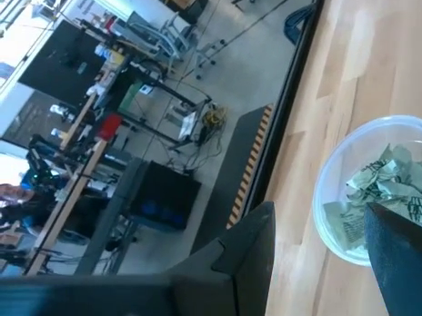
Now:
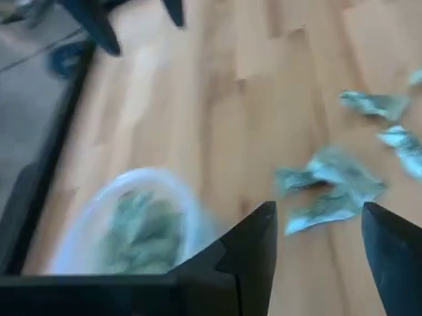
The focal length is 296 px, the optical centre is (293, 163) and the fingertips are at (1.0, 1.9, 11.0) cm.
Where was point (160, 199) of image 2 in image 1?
[415, 143]
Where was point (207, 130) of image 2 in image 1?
out of view
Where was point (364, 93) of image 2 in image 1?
out of view
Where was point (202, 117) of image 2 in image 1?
out of view
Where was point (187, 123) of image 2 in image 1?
[413, 77]
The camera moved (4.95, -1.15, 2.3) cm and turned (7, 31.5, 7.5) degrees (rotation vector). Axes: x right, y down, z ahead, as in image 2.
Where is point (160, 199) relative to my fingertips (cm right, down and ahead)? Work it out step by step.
Same point in image 1: (415, 143)
Lens distortion: small
Without the rotation = (415, 143) rotated by (-7, -31.5, -7.5) degrees = (245, 176)
Shift in x = 245 − 160 = 85 px
Pixels from centre = 245 − 293 = -48 px
Depth = (focal length × move right − pixels from centre × move ahead) / shift = (296 × 4.95 − (-48) × 2.3) / 85 = (1465.2 − (-110.4)) / 85 = 1575.6 / 85 = 18.5 cm
Right of the camera = (x − centre x) × depth / focal length = (160 − 293) × 18.5 / 296 = -8.3 cm
Down from the camera = (y − centre y) × depth / focal length = (199 − 163) × 18.5 / 296 = 2.2 cm
Offset = (right, down, depth) − fingertips = (-8.3, 2.2, 18.5) − (1.0, 1.9, 11.0) = (-9.3, 0.3, 7.5) cm
Between the fingers? no
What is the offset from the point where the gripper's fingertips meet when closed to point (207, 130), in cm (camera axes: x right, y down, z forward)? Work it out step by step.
Same point in image 1: out of view, so can't triangulate
Depth ≈ 31.4 cm
Right of the camera = (x − centre x) × depth / focal length = (207 − 293) × 31.4 / 296 = -9.1 cm
Down from the camera = (y − centre y) × depth / focal length = (130 − 163) × 31.4 / 296 = -3.5 cm
Offset = (right, down, depth) − fingertips = (-9.1, -3.5, 31.4) − (1.0, 1.9, 11.0) = (-10.1, -5.4, 20.4) cm
Between the fingers? no
